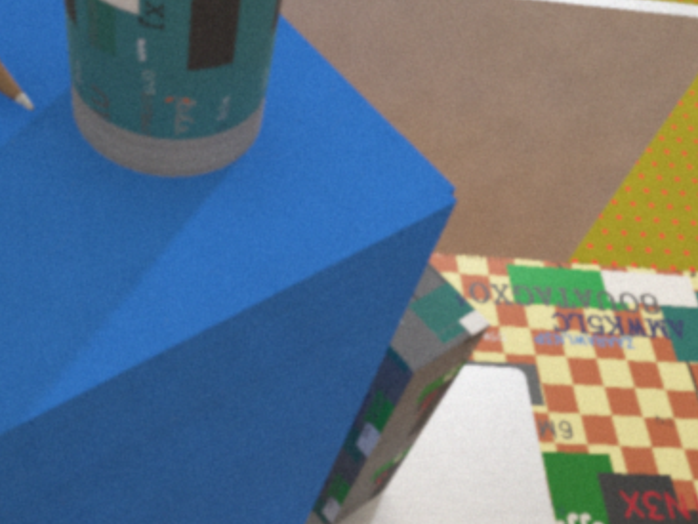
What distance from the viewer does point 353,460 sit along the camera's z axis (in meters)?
0.551

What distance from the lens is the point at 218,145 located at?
0.248 meters

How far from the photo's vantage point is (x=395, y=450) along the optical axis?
22.68 inches

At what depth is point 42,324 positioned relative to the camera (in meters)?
0.210

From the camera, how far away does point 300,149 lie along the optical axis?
0.268 metres

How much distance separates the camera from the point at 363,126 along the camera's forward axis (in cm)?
28.0

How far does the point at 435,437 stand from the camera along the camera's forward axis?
0.709 m

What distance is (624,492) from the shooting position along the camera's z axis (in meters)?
0.715

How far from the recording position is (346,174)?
26.6cm
